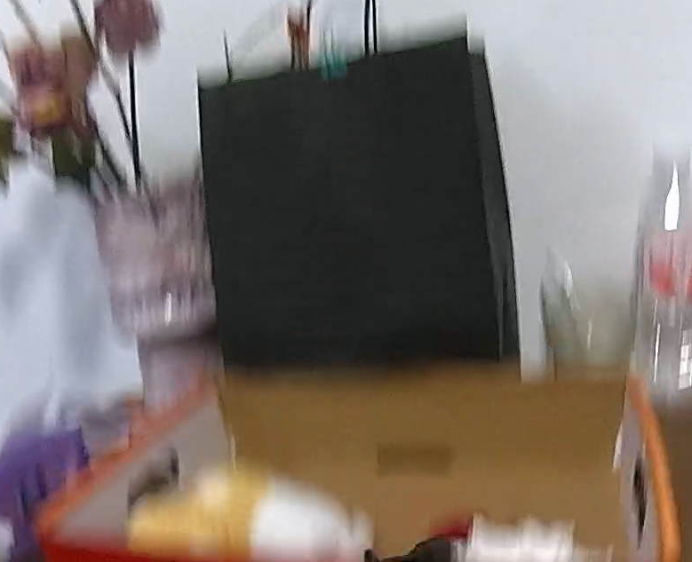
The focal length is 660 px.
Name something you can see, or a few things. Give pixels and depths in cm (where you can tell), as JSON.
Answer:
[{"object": "packet", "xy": [233, 515], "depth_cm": 36.0}, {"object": "thin black cable", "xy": [419, 557]}]

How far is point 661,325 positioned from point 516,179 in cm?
18.6

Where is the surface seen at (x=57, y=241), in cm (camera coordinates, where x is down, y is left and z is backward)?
(-6.9, 38.7, -83.6)

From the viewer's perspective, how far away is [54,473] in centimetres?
45.9

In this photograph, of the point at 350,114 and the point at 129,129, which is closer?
the point at 350,114

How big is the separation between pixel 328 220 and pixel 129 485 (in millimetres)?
267

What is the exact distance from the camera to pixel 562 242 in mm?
591

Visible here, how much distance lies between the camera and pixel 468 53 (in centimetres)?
46.6

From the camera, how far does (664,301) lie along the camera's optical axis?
0.51 m

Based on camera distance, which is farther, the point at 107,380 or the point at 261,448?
the point at 107,380

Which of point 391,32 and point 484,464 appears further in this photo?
point 391,32

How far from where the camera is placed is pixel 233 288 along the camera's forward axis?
23.49 inches

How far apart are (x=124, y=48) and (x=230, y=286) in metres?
0.24

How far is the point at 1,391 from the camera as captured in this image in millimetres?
958

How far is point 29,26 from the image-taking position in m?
0.77

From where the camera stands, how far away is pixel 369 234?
1.778 ft

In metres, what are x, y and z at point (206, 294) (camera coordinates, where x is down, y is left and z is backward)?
(0.010, 0.137, -0.646)

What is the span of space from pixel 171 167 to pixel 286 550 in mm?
519
